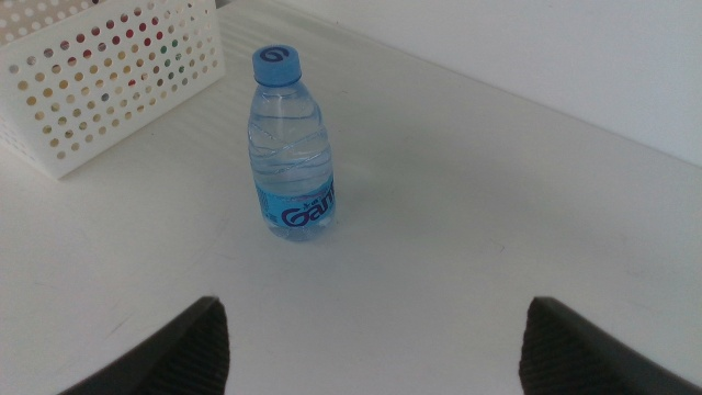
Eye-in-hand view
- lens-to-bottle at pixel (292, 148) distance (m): 0.355
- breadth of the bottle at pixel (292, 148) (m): 0.060
